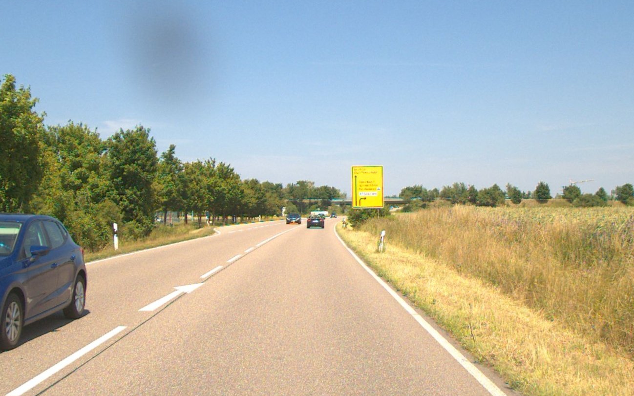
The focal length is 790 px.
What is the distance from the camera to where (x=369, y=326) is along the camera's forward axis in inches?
424

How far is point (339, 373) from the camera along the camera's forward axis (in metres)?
7.53

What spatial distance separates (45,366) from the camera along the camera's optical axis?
773 cm

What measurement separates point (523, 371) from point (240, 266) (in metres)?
15.2

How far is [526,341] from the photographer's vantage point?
370 inches

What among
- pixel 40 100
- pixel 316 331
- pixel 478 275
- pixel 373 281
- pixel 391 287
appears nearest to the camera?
pixel 316 331

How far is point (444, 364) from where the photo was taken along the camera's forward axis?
26.6 ft

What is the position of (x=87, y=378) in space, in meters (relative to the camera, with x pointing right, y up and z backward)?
(-2.10, -1.57, -7.15)

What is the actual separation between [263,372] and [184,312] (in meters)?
4.75

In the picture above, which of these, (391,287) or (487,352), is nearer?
(487,352)

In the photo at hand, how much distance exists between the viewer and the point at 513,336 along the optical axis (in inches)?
392

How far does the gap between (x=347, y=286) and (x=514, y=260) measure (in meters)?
3.58

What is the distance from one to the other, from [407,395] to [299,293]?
8491mm

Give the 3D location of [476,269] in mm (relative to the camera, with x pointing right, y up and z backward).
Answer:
(4013, -1721, -19835)

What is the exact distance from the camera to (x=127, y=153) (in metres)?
41.3

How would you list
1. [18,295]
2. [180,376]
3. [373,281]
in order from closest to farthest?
[180,376]
[18,295]
[373,281]

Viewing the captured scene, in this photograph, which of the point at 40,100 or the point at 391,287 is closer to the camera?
the point at 391,287

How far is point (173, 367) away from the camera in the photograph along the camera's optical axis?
776 centimetres

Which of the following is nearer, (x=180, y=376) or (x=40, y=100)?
(x=180, y=376)

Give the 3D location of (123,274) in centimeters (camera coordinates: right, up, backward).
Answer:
(-470, -177, -1906)

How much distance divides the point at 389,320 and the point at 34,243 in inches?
199

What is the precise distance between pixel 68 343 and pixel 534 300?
8.79 metres

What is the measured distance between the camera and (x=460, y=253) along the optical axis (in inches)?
874
